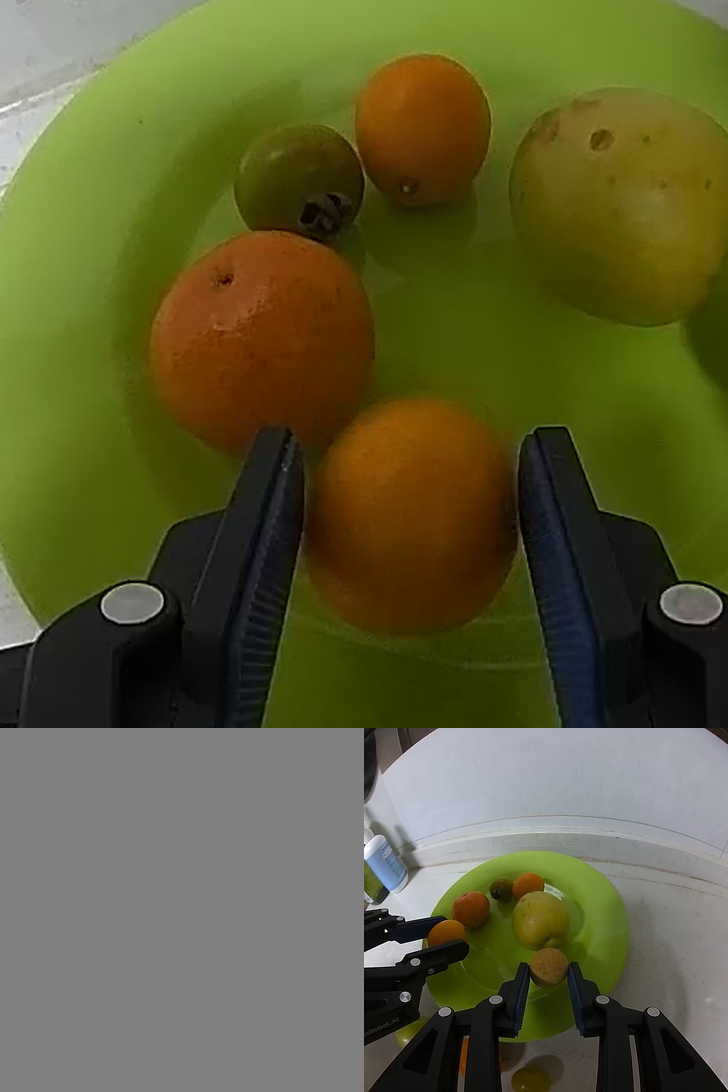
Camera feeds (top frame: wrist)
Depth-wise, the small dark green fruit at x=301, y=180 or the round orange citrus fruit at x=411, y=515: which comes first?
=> round orange citrus fruit
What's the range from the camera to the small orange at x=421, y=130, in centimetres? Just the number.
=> 18.1
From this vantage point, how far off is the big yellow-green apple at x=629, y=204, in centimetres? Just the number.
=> 15.1
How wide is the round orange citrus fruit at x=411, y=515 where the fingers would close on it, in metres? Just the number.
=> 0.028
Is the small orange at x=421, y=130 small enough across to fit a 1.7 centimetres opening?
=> No.
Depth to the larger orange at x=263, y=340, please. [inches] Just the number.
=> 5.5
